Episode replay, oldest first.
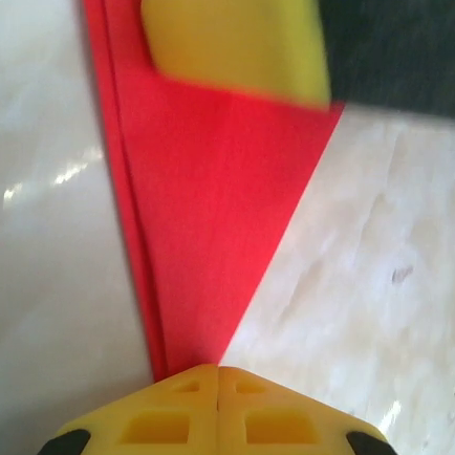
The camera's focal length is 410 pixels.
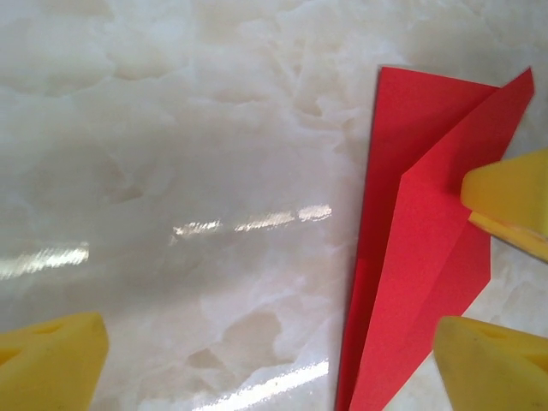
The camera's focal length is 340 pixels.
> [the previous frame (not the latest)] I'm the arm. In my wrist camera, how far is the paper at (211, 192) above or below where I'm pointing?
40 millimetres up
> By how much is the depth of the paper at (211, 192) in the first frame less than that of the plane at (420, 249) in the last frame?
73 millimetres
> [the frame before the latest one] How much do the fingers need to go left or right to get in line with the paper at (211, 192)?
2 millimetres to the left
